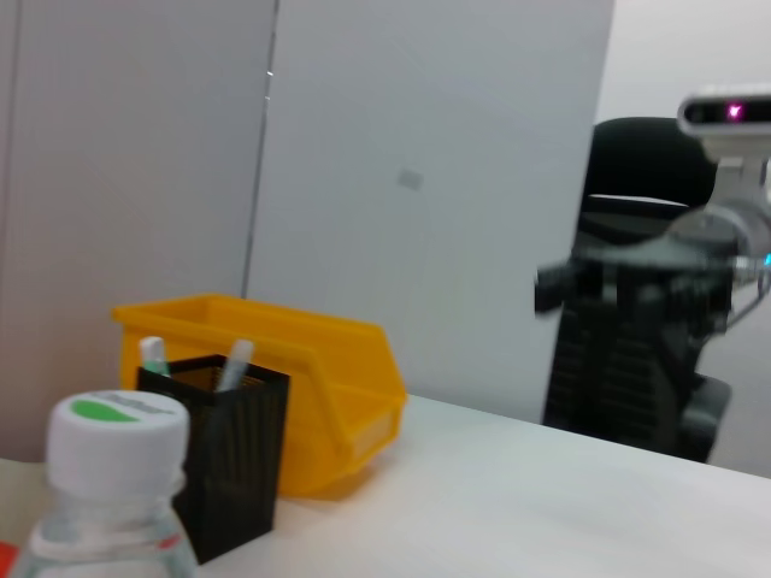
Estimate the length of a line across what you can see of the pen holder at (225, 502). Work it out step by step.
Physical size ≈ 12.7 cm
Opposite edges: (205, 356), (260, 534)
Size in the image = √((260 − 205)² + (534 − 356)²) = 186 px
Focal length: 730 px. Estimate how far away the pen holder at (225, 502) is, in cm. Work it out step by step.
Depth = focal length × physical size ÷ size in the image = 730 × 12.7 ÷ 186 = 49.8 cm
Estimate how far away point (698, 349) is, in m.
1.574
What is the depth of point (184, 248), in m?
0.806
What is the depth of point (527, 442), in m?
0.764
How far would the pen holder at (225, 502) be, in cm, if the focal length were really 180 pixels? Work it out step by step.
Depth = focal length × physical size ÷ size in the image = 180 × 12.7 ÷ 186 = 12.3 cm
